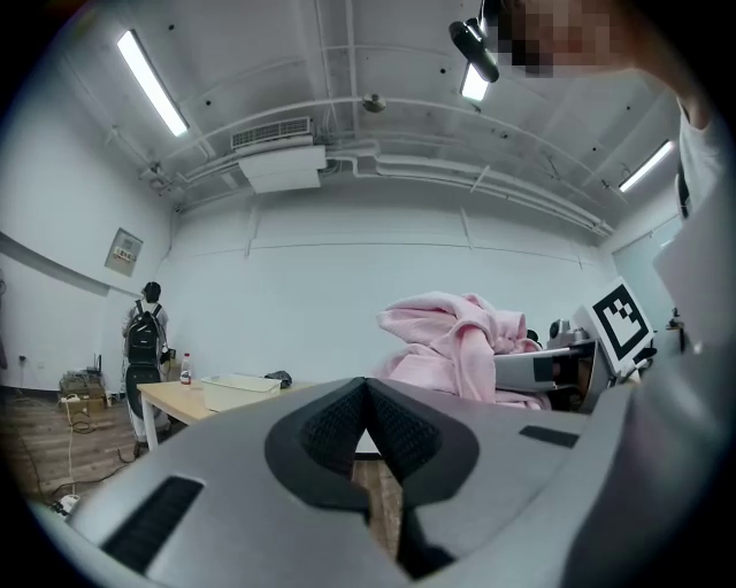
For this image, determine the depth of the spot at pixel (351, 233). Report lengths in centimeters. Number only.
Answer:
192.4
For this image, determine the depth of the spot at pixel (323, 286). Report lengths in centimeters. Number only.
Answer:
175.5
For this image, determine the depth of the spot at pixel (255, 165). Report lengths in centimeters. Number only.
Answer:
149.0
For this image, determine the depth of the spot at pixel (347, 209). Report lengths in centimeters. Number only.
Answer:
202.0
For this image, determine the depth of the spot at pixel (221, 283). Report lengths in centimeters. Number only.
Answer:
176.3
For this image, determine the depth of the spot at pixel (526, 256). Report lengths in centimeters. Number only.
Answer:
188.5
